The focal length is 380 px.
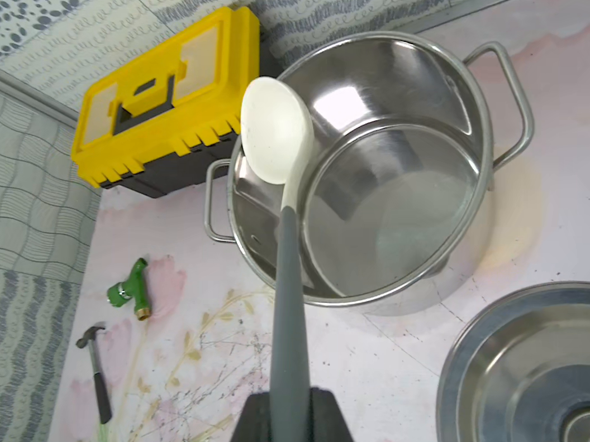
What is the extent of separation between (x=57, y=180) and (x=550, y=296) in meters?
0.91

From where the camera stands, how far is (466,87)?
322 mm

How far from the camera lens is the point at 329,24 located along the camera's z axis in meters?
0.59

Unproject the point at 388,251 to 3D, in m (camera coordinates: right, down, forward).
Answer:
(0.118, 0.035, 0.483)

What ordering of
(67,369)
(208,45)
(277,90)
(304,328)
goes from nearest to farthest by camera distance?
(304,328) → (277,90) → (208,45) → (67,369)

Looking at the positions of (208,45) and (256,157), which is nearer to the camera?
(256,157)

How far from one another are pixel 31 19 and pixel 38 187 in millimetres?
326

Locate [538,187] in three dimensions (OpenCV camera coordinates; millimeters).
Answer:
(270, -36, 421)

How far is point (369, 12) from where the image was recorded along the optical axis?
567 mm

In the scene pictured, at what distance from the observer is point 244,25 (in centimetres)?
50.8

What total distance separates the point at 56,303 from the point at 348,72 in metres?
0.75

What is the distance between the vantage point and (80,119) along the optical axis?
0.63 meters

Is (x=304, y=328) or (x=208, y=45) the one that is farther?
(x=208, y=45)

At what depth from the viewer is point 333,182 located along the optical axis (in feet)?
1.80

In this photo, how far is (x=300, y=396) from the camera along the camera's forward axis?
0.283 ft

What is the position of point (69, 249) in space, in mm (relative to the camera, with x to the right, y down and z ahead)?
(-503, 56, 827)

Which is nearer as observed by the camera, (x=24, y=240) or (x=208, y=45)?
(x=208, y=45)

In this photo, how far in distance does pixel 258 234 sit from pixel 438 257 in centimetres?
20.0

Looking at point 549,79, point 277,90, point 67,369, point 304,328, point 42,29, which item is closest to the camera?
point 304,328

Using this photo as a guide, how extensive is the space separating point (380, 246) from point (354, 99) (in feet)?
0.59

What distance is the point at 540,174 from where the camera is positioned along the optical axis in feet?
1.39

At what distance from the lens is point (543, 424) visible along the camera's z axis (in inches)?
14.08

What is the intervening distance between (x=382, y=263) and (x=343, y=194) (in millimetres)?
109
